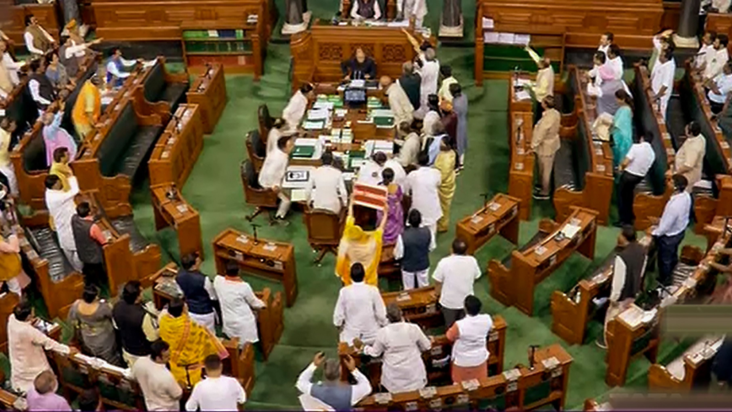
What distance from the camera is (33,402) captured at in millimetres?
6855

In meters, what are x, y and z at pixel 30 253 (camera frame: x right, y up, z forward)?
(-3.63, -0.52, 9.75)

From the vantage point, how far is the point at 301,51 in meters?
14.3

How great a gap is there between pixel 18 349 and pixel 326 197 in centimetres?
378

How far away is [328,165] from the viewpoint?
33.9 ft

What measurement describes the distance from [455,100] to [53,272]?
5454 mm

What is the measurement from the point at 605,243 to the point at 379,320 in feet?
12.9

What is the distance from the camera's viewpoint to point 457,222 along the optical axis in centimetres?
1095

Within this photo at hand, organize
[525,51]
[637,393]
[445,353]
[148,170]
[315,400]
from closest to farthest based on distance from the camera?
[637,393]
[315,400]
[445,353]
[148,170]
[525,51]

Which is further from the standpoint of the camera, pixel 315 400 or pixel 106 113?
pixel 106 113

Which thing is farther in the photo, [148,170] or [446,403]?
[148,170]

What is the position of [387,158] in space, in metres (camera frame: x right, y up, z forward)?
(0.27, 0.59, 11.23)

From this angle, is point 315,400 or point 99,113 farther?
point 99,113

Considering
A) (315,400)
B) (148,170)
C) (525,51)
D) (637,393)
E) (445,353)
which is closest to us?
(637,393)

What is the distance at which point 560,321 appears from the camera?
9.48 meters

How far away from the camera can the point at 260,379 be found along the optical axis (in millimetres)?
9180

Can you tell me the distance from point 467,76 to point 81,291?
791cm

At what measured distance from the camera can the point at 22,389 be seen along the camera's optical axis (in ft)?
27.6

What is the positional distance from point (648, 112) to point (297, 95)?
15.8ft

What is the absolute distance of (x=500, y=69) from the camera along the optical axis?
49.3 ft

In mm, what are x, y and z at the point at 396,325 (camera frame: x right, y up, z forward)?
(259, -999, 7582)

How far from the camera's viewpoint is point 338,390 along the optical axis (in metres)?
6.77

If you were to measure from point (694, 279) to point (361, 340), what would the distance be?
11.0ft
